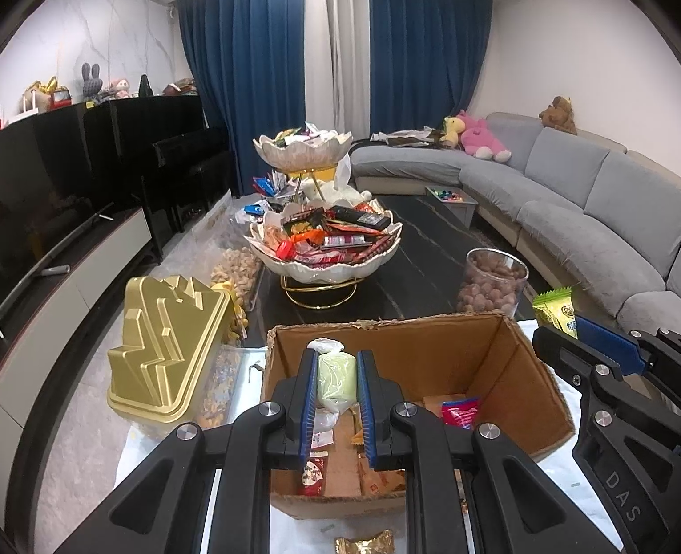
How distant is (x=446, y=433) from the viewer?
0.067 meters

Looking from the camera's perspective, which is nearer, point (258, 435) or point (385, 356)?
point (258, 435)

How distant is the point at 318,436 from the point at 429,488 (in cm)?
25.8

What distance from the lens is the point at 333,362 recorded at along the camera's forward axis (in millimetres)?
114

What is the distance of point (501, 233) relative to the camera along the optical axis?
1.309 meters

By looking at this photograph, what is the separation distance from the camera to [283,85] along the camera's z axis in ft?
6.296

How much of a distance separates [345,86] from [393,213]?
1944mm

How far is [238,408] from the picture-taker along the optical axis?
314 millimetres

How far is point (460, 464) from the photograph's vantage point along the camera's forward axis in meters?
0.060

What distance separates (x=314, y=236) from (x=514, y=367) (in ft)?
1.156

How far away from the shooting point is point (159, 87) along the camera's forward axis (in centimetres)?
159.2

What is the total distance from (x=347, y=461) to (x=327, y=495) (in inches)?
1.83

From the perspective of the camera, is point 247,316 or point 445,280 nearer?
point 247,316

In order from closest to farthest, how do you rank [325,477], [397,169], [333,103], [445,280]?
[325,477], [445,280], [397,169], [333,103]

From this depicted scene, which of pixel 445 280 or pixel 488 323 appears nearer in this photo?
pixel 488 323

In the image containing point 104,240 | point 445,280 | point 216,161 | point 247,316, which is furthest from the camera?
point 216,161

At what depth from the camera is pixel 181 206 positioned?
174.1 centimetres

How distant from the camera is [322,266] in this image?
1.324ft

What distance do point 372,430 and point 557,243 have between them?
114.7cm

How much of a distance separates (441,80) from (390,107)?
2.007 feet

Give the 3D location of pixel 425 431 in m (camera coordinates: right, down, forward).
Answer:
(0.024, 0.044, 0.066)

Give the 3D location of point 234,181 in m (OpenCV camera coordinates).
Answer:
(-1.014, -0.923, 2.377)

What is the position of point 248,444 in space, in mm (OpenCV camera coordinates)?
(-25, 45, 60)
